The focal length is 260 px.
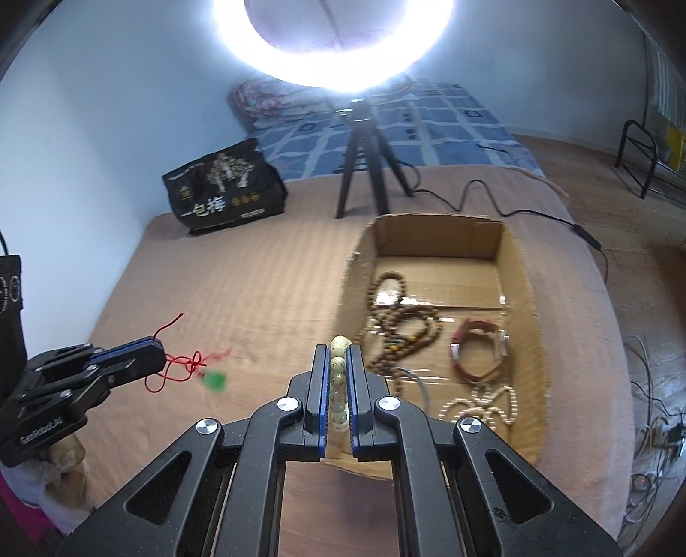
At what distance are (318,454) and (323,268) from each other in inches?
11.89

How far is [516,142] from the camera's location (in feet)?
1.612

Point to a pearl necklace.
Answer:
(485, 405)

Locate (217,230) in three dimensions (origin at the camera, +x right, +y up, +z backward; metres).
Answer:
(-0.249, 0.112, -0.500)

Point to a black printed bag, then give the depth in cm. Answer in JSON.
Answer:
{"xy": [223, 189], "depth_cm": 43.8}

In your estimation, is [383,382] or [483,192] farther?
[483,192]

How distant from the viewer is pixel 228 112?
886mm

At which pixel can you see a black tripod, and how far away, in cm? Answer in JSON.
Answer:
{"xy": [374, 170], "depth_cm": 30.6}

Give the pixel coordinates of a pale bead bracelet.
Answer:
(338,373)

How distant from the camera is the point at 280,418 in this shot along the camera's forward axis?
0.072 meters

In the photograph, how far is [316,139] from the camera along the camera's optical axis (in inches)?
28.11

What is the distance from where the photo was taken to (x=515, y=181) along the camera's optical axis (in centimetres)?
38.1

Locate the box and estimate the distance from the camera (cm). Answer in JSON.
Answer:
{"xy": [521, 274], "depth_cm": 21.3}

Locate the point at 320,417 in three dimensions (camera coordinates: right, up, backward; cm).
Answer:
(-0.5, -4.2, -7.6)

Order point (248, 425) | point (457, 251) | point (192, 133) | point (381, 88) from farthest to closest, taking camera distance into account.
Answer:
point (381, 88) → point (192, 133) → point (457, 251) → point (248, 425)

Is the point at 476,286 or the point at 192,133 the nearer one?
the point at 476,286

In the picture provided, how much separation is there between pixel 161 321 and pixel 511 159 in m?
0.776

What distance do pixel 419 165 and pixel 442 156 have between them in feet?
0.217

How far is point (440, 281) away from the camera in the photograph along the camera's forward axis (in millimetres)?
291

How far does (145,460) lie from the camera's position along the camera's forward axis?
9.02 inches

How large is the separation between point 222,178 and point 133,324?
1.087 ft

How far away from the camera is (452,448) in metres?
0.062

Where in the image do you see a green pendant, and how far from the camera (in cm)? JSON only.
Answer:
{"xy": [215, 380], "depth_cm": 28.8}
